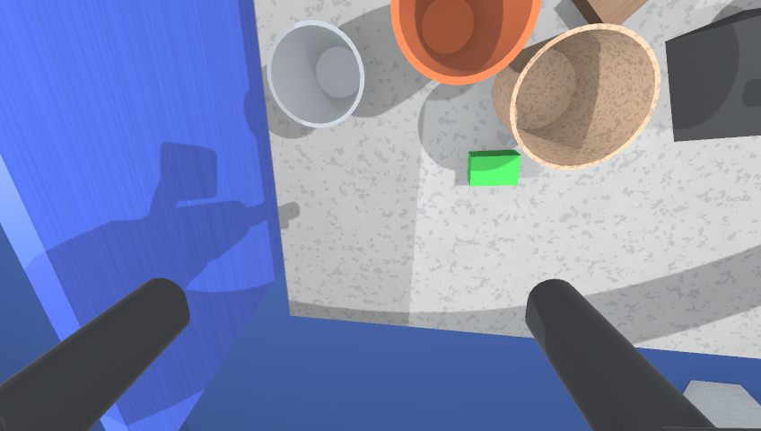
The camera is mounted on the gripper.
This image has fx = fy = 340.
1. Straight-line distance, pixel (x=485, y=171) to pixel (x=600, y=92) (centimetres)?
10.5
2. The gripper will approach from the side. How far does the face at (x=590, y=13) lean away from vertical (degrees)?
1
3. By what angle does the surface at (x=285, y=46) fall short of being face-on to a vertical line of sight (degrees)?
82
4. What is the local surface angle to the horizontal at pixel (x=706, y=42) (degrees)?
46
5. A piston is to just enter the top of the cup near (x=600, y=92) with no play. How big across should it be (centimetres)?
8.2
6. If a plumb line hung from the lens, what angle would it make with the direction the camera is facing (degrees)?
26
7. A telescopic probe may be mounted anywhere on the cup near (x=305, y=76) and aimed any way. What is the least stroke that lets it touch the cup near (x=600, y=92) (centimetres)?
9.8
